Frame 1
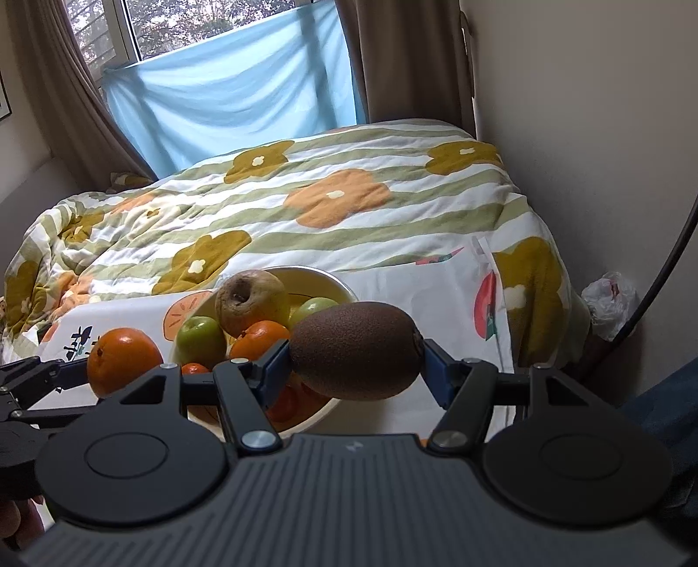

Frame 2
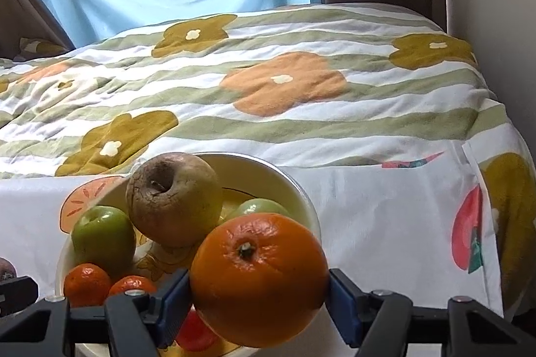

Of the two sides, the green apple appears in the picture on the left.
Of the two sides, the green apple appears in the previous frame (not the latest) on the left.
